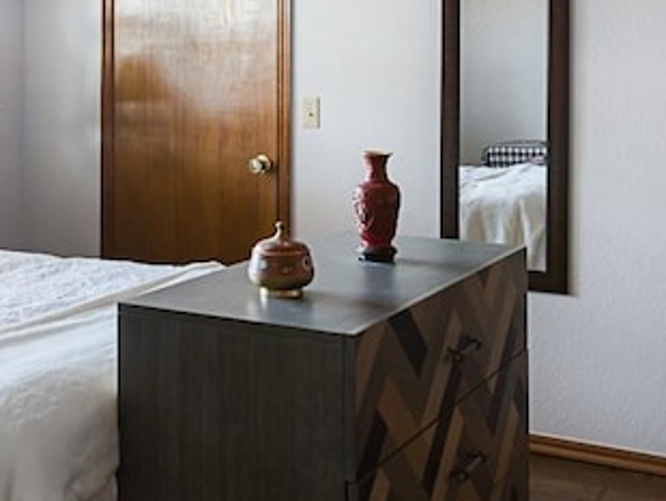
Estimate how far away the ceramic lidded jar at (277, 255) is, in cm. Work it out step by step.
Edges: (257, 242), (307, 287)
Real size ≈ 12.4 cm
Size in pixels = sqrt((307 - 257)^2 + (287 - 242)^2) = 67 px
Focal length ≈ 1090 px
Depth = focal length * real size / size in pixels = 1090 * 12.4 / 67 = 201.7 cm
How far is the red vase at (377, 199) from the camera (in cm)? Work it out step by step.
Edges: (377, 150), (377, 262)
Real size ≈ 25.0 cm
Size in pixels = 262 - 150 = 112 px
Depth = focal length * real size / size in pixels = 1090 * 25.0 / 112 = 243.3 cm
